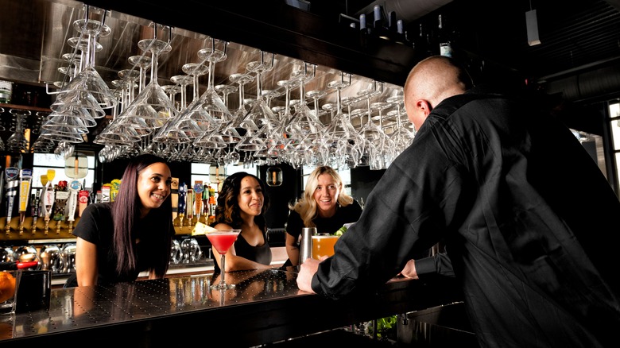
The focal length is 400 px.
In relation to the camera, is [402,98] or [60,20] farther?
[402,98]

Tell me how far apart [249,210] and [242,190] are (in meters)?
0.16

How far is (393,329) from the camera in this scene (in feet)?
7.34

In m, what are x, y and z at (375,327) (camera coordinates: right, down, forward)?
(0.32, 0.75, 1.96)

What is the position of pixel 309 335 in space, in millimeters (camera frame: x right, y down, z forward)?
(-2, 694, 1717)

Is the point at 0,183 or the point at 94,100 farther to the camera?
the point at 0,183

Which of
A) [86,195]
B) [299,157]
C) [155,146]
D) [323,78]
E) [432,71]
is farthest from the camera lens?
[86,195]

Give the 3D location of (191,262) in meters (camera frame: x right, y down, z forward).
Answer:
(-1.28, 0.96, 4.32)

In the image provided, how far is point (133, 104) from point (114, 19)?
31cm

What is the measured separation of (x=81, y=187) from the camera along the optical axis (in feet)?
17.3

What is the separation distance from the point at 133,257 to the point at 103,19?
4.58 ft

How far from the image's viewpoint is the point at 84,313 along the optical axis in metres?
1.11

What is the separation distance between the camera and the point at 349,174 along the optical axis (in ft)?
32.4

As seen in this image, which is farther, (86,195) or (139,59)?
(86,195)

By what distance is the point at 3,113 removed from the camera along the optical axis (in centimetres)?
344

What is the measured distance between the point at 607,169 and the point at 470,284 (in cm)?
678

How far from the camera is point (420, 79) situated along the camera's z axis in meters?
1.26

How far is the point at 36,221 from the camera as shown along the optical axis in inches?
178

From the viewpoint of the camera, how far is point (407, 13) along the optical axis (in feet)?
11.4

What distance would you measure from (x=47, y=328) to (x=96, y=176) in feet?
23.4

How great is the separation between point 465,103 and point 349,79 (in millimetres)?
988

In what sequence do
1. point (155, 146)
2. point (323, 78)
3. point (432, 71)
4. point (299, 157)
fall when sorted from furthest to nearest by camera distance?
point (155, 146) > point (299, 157) > point (323, 78) > point (432, 71)

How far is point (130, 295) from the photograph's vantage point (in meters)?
1.38
